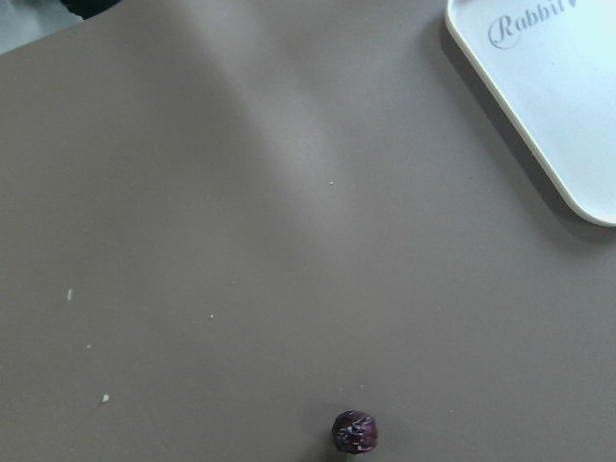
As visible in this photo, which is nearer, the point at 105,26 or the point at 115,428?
the point at 115,428

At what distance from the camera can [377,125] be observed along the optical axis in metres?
0.329

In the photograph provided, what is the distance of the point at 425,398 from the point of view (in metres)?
0.280

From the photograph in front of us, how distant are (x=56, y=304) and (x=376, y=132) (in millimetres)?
250

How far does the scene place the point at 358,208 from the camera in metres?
0.313

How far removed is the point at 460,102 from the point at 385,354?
193 millimetres

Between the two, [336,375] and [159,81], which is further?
[159,81]

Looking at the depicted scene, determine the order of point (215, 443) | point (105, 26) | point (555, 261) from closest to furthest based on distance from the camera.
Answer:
point (215, 443)
point (555, 261)
point (105, 26)

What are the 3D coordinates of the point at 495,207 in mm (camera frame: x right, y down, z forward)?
(131, -18, 313)

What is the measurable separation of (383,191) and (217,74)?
154 mm

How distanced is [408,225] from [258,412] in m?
0.157

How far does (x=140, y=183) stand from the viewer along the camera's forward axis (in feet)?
1.039

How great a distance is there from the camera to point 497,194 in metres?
0.316

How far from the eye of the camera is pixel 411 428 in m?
0.276

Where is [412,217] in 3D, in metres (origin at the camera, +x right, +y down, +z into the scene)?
(0.072, -0.012, 0.311)

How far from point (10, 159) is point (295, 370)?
25.2 cm

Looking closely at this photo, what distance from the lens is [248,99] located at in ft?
1.098

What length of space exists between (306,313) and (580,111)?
0.830 feet

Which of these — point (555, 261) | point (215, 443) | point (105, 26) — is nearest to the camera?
point (215, 443)

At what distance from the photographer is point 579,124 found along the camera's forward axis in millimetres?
330

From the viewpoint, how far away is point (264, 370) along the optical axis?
28.4 centimetres

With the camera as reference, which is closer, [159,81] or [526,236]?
[526,236]

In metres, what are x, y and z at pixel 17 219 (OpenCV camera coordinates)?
(-0.201, -0.009, 0.309)
